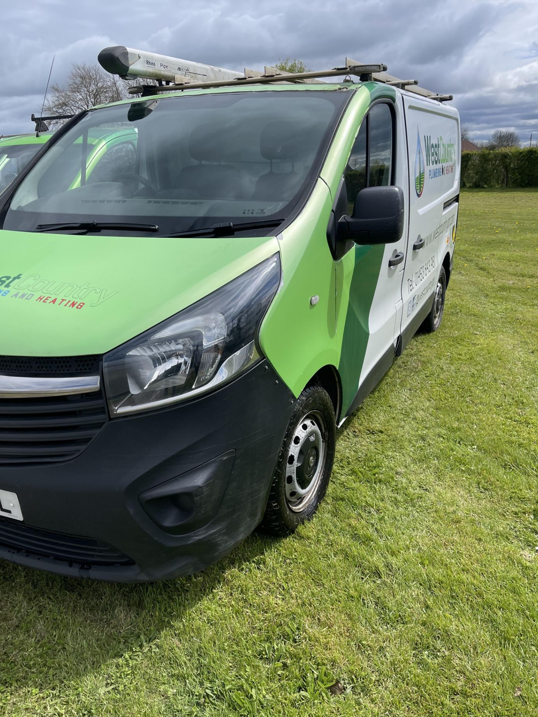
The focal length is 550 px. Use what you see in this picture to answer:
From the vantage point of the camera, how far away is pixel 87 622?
2.11 metres

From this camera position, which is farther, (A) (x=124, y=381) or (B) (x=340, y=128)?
(B) (x=340, y=128)

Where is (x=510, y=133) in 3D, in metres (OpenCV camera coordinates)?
(28.36, -26.37, 64.09)

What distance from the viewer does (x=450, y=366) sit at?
4743mm

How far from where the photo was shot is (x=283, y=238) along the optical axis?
2066mm

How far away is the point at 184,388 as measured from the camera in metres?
1.75

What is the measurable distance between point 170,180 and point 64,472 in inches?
60.7

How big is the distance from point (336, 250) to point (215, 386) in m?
0.94

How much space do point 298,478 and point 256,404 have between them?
69cm

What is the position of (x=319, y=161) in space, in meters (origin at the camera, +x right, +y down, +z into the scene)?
(0.22, -0.86, 2.39)

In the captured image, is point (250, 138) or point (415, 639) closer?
point (415, 639)

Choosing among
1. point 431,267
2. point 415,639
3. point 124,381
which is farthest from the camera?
point 431,267

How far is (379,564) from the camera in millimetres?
2389

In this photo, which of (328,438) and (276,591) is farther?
(328,438)

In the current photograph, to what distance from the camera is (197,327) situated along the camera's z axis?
5.86 feet

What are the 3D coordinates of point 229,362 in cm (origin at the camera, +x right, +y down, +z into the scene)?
(-13, 1, 181)

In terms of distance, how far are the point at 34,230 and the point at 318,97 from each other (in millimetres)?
1516

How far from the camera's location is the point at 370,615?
214cm

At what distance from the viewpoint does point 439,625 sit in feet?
6.87

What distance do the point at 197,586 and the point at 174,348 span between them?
112 cm

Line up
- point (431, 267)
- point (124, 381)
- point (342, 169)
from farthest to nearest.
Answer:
point (431, 267), point (342, 169), point (124, 381)

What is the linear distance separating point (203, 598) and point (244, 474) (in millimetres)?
669

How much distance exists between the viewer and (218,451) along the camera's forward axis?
5.89ft
